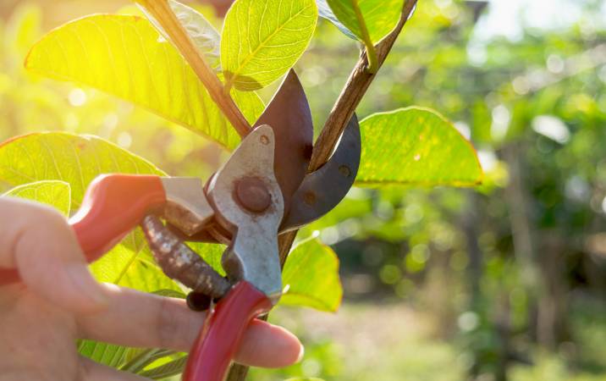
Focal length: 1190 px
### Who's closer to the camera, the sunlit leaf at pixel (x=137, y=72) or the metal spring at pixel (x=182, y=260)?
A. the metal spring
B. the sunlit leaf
A

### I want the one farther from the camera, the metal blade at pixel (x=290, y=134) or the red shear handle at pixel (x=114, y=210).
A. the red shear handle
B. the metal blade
B

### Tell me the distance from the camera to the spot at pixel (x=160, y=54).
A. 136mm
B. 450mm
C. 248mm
B

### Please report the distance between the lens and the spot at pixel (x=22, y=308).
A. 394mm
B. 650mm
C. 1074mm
A

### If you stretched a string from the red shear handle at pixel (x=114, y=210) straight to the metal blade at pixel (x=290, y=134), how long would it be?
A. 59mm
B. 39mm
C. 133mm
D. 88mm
D

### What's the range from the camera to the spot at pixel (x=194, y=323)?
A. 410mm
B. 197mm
A

